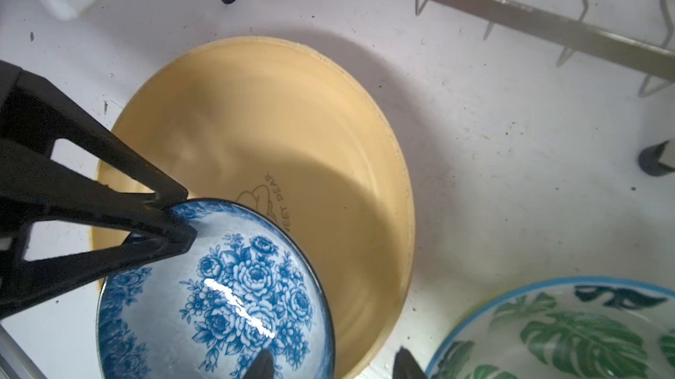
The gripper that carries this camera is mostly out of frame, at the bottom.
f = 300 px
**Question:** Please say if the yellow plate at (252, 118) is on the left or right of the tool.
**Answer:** left

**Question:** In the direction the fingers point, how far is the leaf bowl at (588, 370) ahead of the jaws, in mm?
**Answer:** 21 mm

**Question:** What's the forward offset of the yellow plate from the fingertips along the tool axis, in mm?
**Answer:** 127 mm

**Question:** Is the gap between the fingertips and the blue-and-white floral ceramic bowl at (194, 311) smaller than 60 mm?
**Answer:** nope

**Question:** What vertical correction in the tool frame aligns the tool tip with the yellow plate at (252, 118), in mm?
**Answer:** up 44 mm

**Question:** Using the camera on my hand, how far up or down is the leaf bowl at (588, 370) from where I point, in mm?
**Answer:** down 36 mm

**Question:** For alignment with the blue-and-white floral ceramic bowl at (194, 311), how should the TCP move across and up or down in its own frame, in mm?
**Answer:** left 75 mm / down 38 mm

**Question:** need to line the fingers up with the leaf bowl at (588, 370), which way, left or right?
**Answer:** right

